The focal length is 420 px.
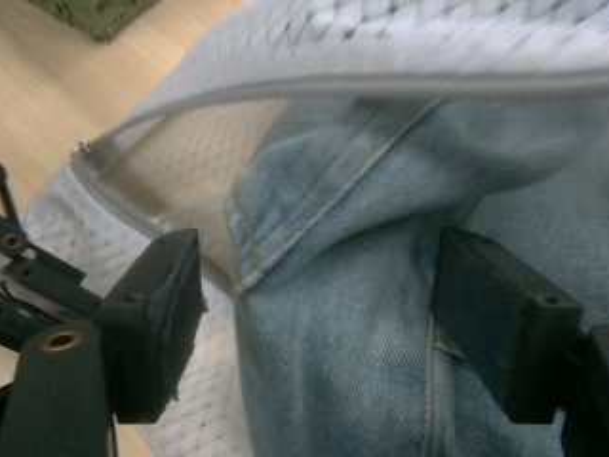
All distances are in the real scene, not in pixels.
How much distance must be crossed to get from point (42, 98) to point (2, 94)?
0.98 inches

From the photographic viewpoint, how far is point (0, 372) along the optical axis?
0.16 meters

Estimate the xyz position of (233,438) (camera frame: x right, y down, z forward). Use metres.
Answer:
(-0.026, 0.075, 0.146)

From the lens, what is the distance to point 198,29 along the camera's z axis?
0.24 meters

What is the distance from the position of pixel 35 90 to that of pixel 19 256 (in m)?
0.13

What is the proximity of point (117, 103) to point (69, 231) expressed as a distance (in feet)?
0.27

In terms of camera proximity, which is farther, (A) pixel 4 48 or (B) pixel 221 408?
(A) pixel 4 48

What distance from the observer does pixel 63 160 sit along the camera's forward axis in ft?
0.66

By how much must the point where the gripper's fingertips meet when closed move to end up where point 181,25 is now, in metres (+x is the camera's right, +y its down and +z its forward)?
(-0.074, -0.126, 0.125)

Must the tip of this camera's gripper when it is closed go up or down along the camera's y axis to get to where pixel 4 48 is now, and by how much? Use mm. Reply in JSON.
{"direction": "up", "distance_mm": 114}

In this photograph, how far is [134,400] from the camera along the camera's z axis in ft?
0.21

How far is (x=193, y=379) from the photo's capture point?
155 mm

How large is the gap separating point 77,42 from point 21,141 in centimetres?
7.1

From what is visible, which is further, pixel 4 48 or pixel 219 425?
pixel 4 48

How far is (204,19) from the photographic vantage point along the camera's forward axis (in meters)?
0.24

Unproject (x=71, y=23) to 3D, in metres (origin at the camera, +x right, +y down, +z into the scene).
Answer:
(-0.139, -0.122, 0.236)

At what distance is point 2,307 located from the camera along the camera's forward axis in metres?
0.13

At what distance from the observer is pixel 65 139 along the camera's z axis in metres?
0.21

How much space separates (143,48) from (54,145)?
0.248 ft

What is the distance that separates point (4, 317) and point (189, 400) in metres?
0.07

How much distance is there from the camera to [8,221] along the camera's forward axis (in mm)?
132

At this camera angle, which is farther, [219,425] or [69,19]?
[69,19]

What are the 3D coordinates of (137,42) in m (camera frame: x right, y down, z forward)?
(-0.097, -0.108, 0.233)

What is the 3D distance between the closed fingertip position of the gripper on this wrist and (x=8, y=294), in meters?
0.10
